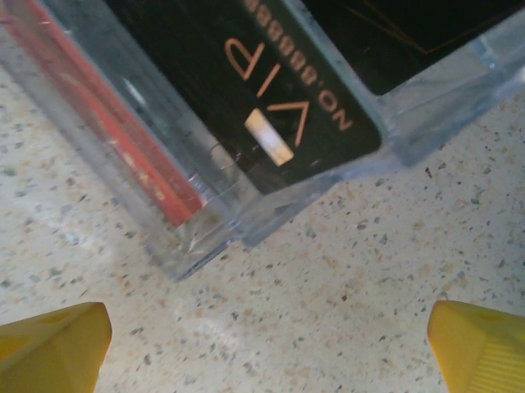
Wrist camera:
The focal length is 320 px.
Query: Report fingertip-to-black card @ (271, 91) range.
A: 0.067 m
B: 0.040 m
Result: A: 0.067 m
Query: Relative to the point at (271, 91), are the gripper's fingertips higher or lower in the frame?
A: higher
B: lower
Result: B: lower
